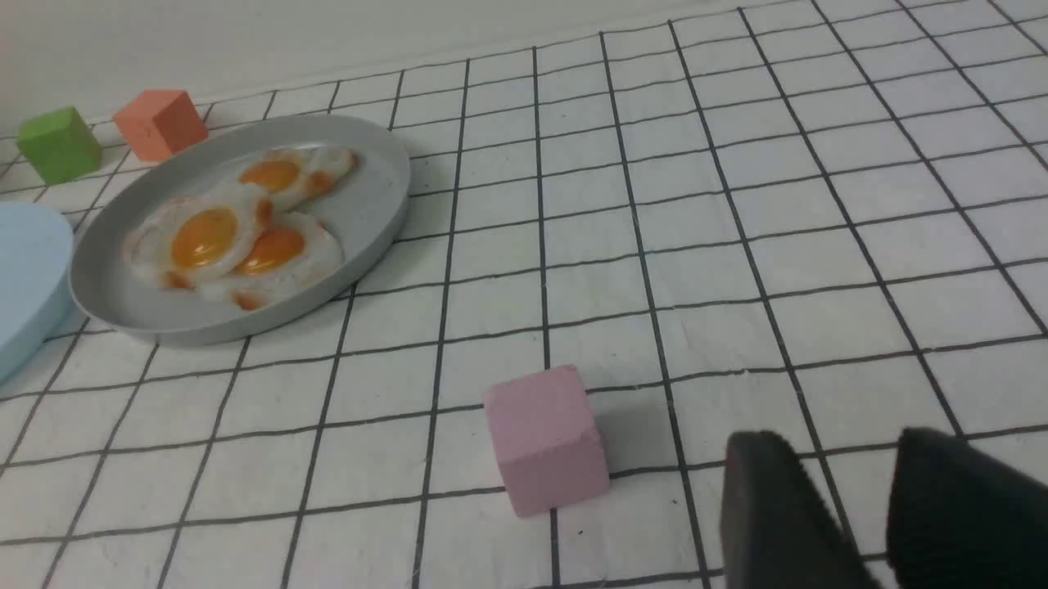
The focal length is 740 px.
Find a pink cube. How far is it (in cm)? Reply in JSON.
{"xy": [536, 406], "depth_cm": 25.2}
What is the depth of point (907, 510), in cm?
10.6
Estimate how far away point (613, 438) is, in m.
0.281
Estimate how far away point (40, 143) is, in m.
0.484
